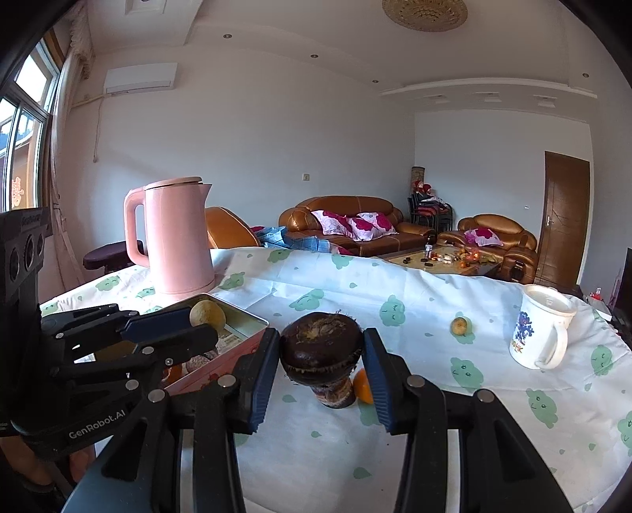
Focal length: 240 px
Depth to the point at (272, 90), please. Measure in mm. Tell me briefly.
Looking through the camera, the point at (272, 90) is about 2311 millimeters away.
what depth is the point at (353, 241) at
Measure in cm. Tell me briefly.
The distance between the lens and the point at (353, 241) is 248.4 centimeters.
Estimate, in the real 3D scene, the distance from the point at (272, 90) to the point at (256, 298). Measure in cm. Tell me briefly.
Between the point at (272, 90) and the point at (256, 298), the distance is 297.0 centimeters.
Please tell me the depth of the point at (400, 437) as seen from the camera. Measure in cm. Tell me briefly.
The point at (400, 437) appears at a camera distance of 16.9 centimeters.
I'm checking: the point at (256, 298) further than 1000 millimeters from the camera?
no
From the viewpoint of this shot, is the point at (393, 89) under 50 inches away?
no
